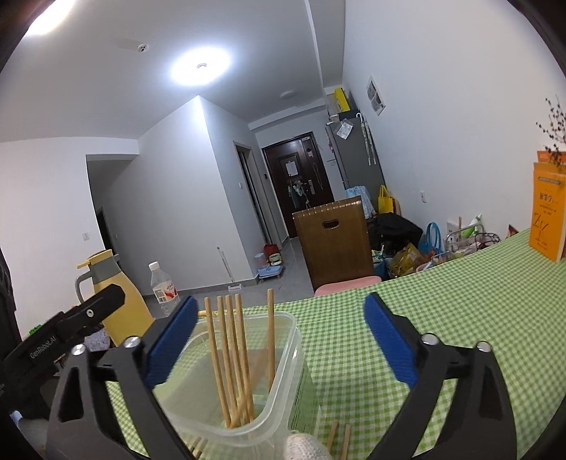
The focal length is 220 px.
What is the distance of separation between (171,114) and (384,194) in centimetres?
319.8

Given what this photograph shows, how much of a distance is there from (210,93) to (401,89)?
98.69 inches

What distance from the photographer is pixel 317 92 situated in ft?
11.259

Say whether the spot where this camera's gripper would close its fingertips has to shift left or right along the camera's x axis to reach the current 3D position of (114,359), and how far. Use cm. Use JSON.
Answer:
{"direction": "left", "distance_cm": 6.4}

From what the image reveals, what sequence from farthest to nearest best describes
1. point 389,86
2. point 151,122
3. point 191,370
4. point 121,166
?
1. point 121,166
2. point 151,122
3. point 389,86
4. point 191,370

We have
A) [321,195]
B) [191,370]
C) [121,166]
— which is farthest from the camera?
[321,195]

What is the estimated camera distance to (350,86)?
7.954 ft

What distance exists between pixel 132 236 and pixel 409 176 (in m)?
4.116

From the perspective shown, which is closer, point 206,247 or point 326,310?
point 326,310

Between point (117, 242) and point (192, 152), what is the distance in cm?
249.3

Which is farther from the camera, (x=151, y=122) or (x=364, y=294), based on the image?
(x=151, y=122)

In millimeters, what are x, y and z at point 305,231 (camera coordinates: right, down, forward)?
(132, -20, 1219)

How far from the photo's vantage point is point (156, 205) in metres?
2.926

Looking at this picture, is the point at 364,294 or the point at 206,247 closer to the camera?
the point at 364,294

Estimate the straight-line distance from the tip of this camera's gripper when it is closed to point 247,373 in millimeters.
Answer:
144

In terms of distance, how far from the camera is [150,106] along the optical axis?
2.135 meters

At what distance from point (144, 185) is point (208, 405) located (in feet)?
11.693

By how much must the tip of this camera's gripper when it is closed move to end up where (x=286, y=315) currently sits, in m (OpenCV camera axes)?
(0.003, 0.049, 0.094)

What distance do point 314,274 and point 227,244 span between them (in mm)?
1815

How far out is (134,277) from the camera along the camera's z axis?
11.339 feet

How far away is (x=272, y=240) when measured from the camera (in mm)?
3904

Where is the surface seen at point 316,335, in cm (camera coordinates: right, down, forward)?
(7.3, 21.3, 42.5)

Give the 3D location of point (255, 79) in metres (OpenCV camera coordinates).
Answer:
(-0.377, -2.199, 2.505)

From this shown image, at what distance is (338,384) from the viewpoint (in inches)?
10.89

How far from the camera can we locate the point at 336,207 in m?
1.163

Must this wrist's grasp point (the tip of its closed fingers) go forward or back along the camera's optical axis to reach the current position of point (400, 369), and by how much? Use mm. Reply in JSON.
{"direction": "back", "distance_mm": 62}

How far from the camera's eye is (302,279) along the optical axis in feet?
8.443
